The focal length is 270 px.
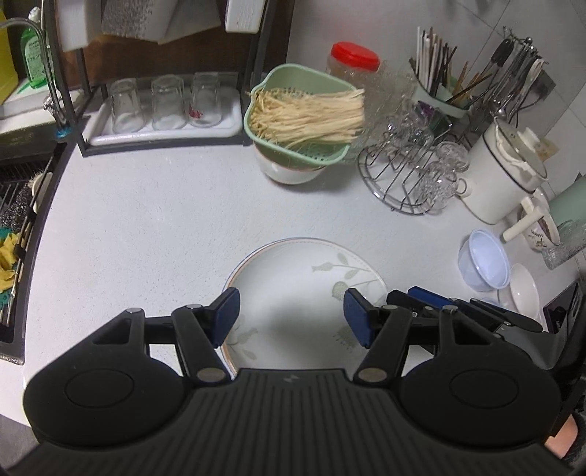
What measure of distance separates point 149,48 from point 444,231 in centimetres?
59.2

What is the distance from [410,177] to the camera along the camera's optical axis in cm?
49.9

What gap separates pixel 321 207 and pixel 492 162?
35.9 centimetres

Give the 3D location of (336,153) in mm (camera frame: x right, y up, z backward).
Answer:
(55, 96, -334)

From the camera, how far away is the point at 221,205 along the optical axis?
0.365m

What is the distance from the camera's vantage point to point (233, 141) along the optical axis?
427 mm

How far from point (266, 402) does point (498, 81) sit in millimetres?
771

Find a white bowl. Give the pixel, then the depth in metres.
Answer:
[289, 171], 0.344 metres

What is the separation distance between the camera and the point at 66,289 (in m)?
0.246

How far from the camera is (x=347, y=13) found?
384 mm

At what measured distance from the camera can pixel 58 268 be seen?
25.4cm

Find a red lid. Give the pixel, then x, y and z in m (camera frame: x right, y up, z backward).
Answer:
(353, 60), at (0.104, 0.291, -0.400)

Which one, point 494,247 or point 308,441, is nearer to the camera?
point 308,441

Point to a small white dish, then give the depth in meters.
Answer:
(525, 290), 0.401 meters

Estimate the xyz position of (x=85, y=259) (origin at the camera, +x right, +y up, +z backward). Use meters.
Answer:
(-0.261, -0.038, -0.273)

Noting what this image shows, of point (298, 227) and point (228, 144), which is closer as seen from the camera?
point (298, 227)

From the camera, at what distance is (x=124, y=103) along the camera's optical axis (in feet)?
1.176

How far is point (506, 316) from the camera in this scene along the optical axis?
0.188m

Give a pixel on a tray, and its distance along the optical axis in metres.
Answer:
[163, 135], 0.383 metres

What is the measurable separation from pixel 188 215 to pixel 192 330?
28.8cm
